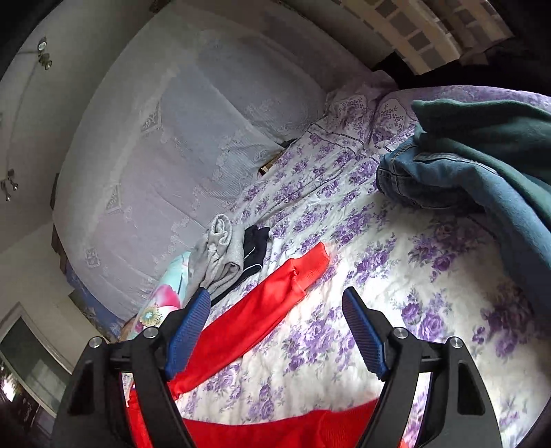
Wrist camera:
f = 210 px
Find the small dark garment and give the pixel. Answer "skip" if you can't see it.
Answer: (257, 246)
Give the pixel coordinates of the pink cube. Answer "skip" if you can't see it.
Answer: skip
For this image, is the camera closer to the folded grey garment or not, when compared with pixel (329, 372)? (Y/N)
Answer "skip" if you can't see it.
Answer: N
